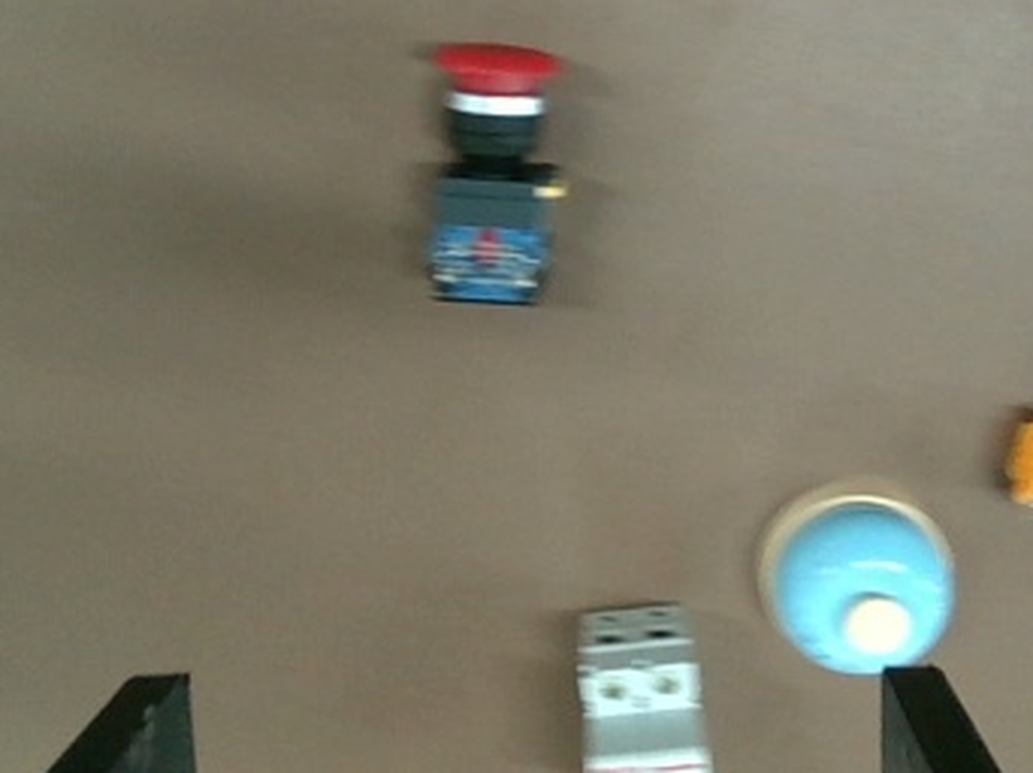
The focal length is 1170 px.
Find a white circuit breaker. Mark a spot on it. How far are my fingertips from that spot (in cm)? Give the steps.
Where the fingertips would meet: at (536, 690), depth: about 16.4 cm
White circuit breaker: at (650, 771), depth: about 36.2 cm
Forward = object depth - fingertip depth = 36.2 - 16.4 = 19.8 cm
Right of the fingertips: about 2.3 cm
Down from the fingertips: about 9.8 cm
Straight-line distance = sqrt(forward^2 + right^2 + down^2) = sqrt(19.8^2 + 2.3^2 + 9.8^2) = 22.2 cm
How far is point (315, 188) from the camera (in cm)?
38.5
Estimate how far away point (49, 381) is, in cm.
39.8
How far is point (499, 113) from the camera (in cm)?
35.2
